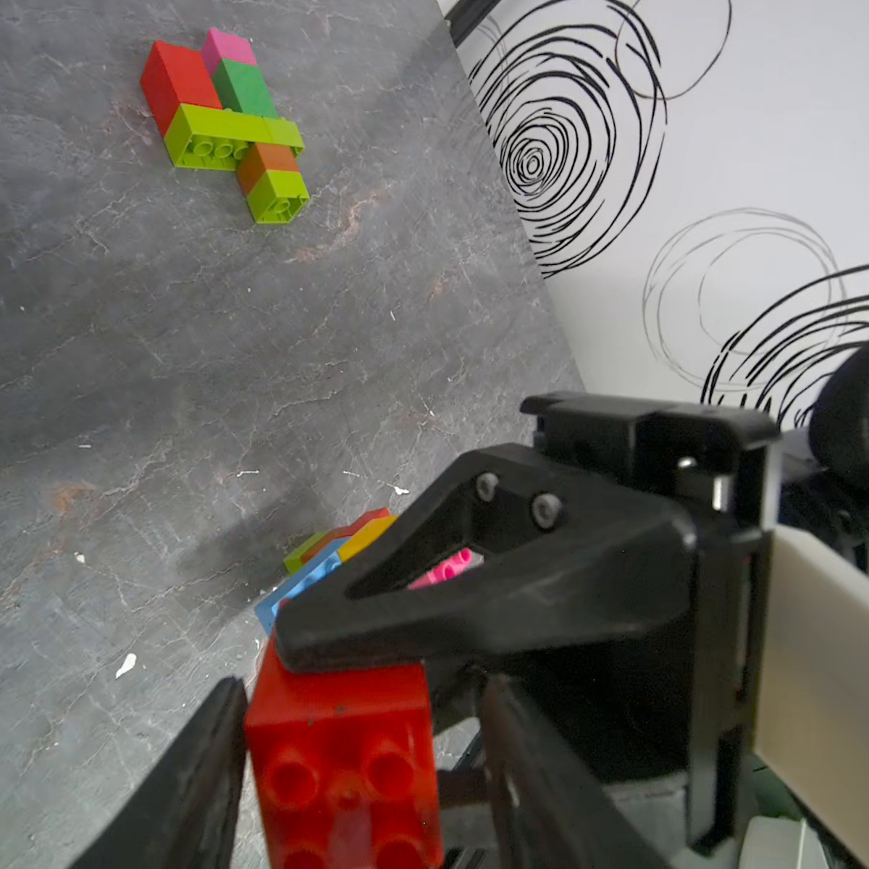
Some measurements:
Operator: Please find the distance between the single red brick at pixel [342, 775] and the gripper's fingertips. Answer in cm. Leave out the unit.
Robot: 1
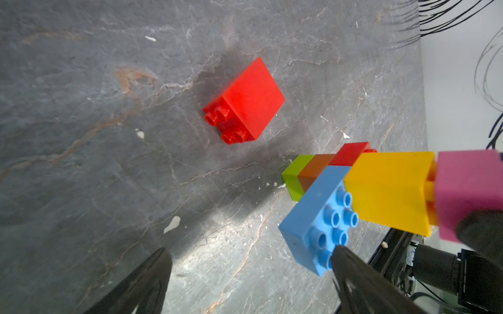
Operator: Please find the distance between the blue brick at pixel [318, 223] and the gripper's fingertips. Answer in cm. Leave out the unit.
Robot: 4
